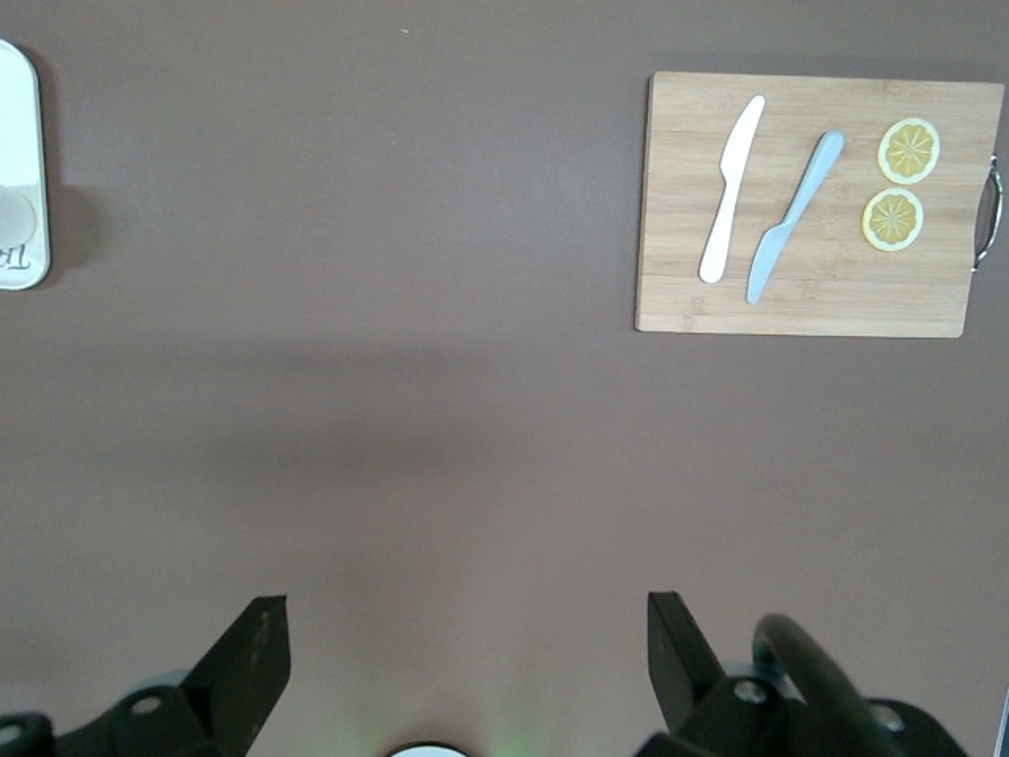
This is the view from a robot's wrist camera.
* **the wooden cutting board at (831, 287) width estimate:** 32.7 centimetres
